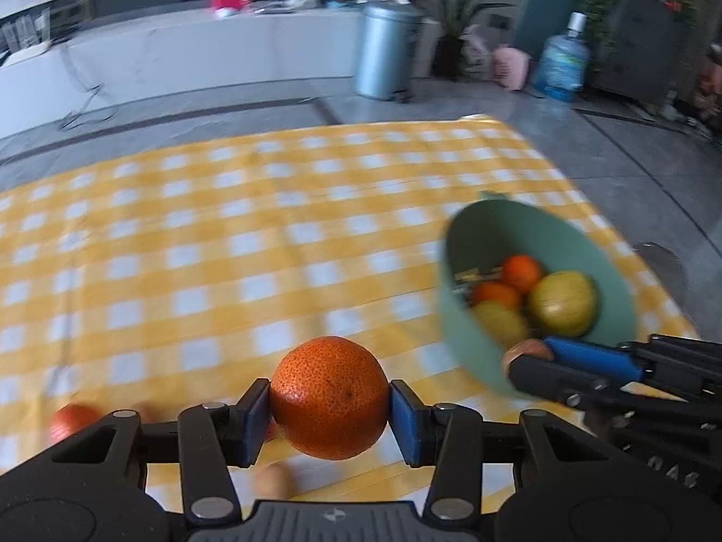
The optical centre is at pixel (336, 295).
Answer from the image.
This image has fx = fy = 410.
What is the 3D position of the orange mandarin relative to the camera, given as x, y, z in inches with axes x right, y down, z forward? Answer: (-0.1, 1.4, 5.2)
